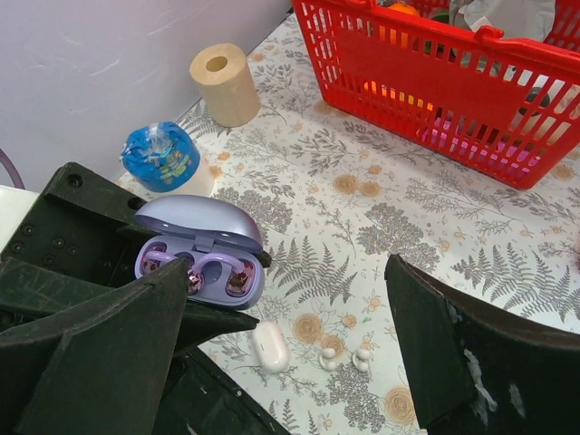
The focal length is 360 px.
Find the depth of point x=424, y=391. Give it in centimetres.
10.8
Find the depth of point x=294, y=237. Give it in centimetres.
55.6
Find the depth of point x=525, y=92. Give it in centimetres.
38.5
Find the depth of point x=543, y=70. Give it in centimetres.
34.2
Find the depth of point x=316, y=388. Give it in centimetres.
45.0
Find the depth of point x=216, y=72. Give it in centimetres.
64.4
